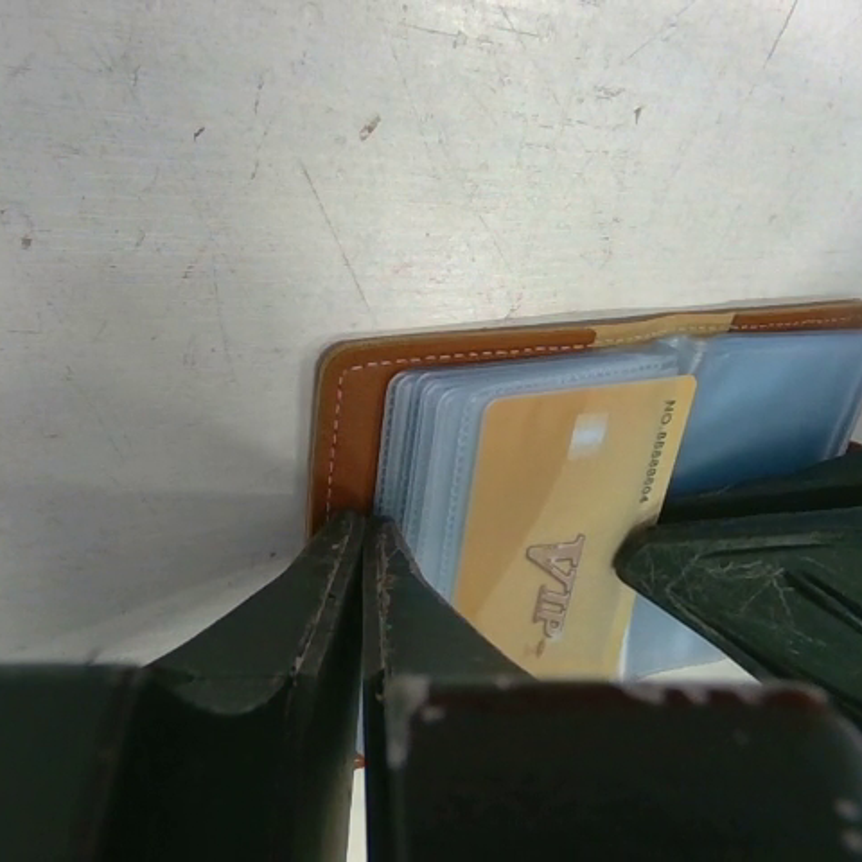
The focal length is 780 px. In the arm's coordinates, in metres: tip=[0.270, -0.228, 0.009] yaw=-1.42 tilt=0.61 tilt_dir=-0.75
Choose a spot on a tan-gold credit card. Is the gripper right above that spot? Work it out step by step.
Tan-gold credit card: at (580, 444)
Spot straight below the gripper: (349, 513)
Gap right in the picture ≈ 0.046 m
Gap up in the picture ≈ 0.010 m
Picture right, in the arm's axes = (cos(yaw), sin(yaw)) = (cos(-1.42), sin(-1.42)) = (0.150, -0.989)
Picture up, in the arm's axes = (-sin(yaw), cos(yaw)) = (0.989, 0.150)
Move = gap right × picture right + gap up × picture up = 0.046 × (0.150, -0.989) + 0.010 × (0.989, 0.150) = (0.017, -0.044) m
Goal = tip + move = (0.270, -0.228) + (0.017, -0.044) = (0.287, -0.272) m
Distance to move = √(0.017² + (-0.044)²) = 0.047 m
Lined up (within 0.02 m)? 0.047 ≥ 0.02, so no
